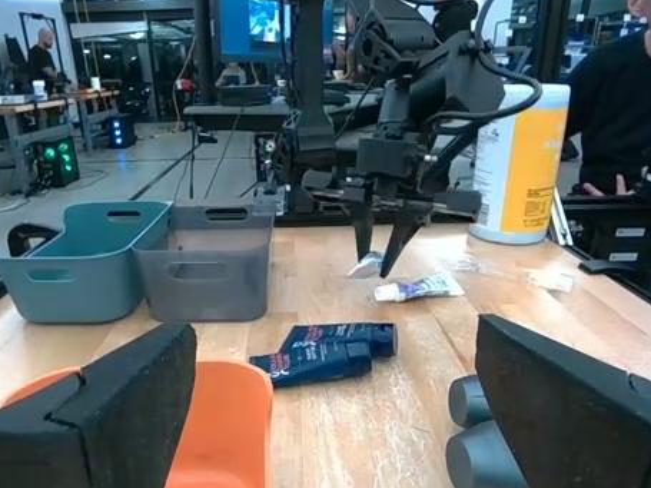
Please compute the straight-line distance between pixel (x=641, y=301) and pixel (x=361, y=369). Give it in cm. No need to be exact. 34 centimetres or so.
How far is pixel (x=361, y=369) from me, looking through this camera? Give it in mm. It's about 384 millimetres away.
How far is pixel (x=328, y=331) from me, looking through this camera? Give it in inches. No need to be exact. Pixel (x=328, y=331) sits about 17 inches away.
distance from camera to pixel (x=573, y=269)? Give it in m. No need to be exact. The camera is 0.60 metres from pixel (x=573, y=269).
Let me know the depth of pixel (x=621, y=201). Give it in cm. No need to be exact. I'd estimate 79 centimetres.
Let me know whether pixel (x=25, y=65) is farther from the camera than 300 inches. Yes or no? No
